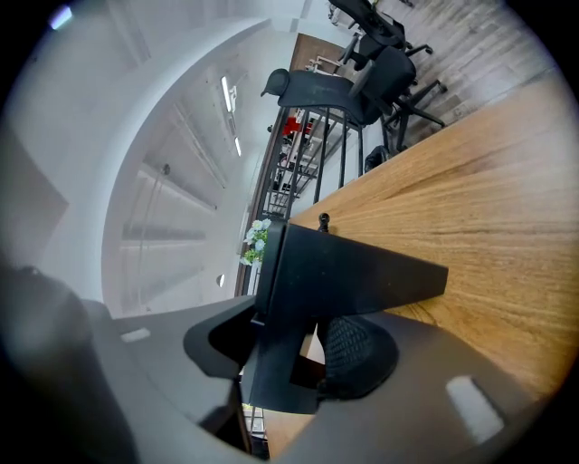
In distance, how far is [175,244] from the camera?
311.3 cm

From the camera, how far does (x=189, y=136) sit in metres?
2.361

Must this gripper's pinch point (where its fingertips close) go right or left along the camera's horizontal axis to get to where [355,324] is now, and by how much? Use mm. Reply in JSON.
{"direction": "right", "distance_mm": 40}

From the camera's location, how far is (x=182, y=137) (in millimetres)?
2252

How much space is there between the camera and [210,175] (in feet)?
13.406

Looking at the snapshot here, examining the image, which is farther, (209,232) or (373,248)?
(209,232)

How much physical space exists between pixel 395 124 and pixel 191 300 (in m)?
6.382

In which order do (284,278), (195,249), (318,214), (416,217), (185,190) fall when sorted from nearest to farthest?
(284,278)
(416,217)
(318,214)
(185,190)
(195,249)

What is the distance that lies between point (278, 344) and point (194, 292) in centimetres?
588.6

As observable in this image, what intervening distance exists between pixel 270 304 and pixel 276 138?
3.327 feet

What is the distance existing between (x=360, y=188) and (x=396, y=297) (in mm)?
172

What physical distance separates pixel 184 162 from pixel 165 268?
2.727 meters

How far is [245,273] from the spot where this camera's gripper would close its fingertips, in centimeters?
69.4

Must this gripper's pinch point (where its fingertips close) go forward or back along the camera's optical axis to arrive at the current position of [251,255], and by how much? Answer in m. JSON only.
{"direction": "forward", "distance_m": 0.357}

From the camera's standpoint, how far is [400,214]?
121 mm

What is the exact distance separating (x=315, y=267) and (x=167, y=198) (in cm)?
393.7

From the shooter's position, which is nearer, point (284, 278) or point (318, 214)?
point (284, 278)

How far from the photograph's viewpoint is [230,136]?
151.09 inches

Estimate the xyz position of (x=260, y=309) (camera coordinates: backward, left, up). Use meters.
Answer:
(-0.068, 0.017, -0.043)

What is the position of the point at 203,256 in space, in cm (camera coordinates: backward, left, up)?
(-473.8, 341.9, -100.7)

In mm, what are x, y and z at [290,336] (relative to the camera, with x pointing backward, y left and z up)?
(-66, 0, -60)

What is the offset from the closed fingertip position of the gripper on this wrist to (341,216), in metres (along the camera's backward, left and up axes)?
(-0.133, -0.098, 0.080)

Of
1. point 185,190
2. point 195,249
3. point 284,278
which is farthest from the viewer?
point 195,249

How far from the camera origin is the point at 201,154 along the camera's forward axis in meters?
3.099

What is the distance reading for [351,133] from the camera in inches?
61.53

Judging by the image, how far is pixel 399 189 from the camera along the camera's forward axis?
0.125m

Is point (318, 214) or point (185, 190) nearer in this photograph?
point (318, 214)
